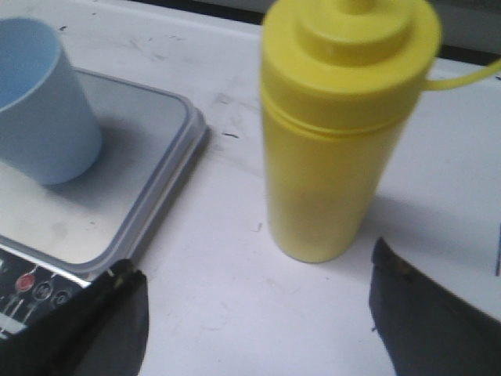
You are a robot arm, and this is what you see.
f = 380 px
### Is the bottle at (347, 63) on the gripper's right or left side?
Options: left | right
right

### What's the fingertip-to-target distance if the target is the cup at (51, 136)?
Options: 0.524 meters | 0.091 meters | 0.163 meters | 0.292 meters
0.163 meters

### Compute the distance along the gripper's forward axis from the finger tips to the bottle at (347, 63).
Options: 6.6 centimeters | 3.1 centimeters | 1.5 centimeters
3.1 centimeters

